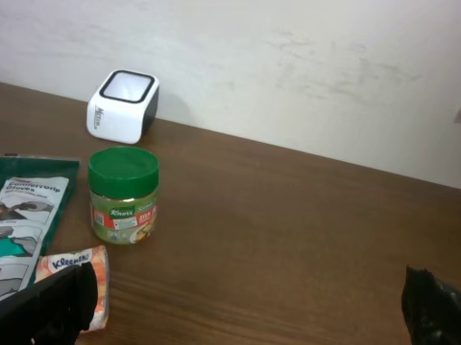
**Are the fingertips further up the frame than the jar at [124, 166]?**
No.

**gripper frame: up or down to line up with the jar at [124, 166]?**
Down.

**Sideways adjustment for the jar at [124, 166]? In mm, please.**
Left: 116 mm.

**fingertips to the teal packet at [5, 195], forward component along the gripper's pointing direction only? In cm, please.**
21.7 cm.

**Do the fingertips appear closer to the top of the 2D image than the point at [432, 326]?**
Yes.

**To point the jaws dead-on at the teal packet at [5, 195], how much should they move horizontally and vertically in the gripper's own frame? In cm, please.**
Left: 25.6 cm, down: 9.0 cm.

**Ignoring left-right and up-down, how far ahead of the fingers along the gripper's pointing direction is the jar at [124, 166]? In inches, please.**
8.1 in.

